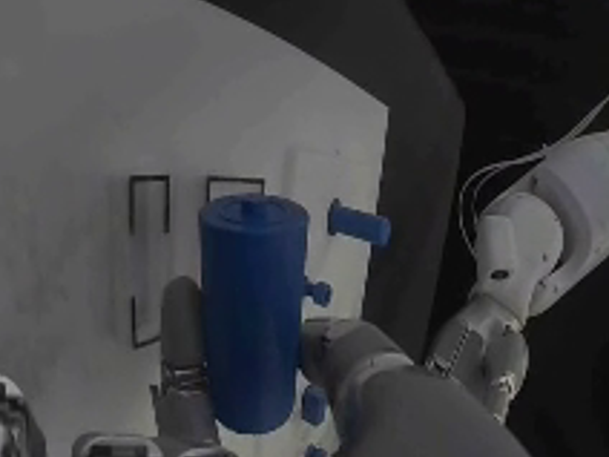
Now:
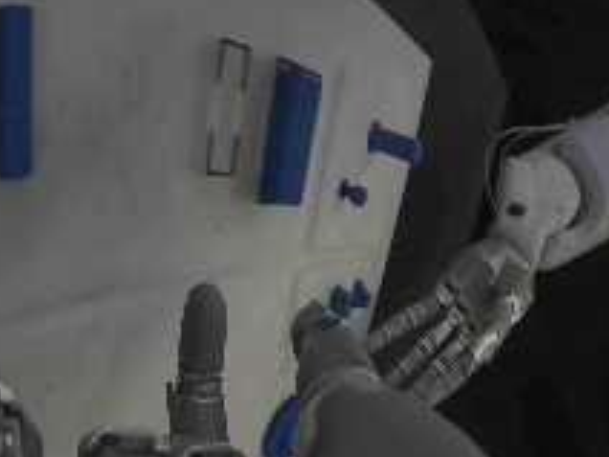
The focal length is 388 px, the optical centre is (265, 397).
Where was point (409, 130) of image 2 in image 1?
[370, 203]
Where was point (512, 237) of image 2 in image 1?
[498, 297]
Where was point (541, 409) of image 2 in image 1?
[527, 426]
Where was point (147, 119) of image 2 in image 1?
[48, 306]
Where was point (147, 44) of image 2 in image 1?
[32, 212]
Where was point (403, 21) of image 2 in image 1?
[354, 74]
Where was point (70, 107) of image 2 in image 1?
out of view
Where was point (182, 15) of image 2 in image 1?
[73, 158]
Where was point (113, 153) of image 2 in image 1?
[12, 364]
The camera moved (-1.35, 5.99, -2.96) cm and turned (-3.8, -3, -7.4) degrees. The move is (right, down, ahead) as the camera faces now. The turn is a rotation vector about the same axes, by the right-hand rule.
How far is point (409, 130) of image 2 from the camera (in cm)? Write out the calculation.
In image 1: (370, 203)
Lens distortion: too large to triangulate
Estimated depth ≈ 33.4 cm
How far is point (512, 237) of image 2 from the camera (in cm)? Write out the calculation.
In image 1: (498, 297)
Lens distortion: too large to triangulate
Estimated depth ≈ 34.5 cm
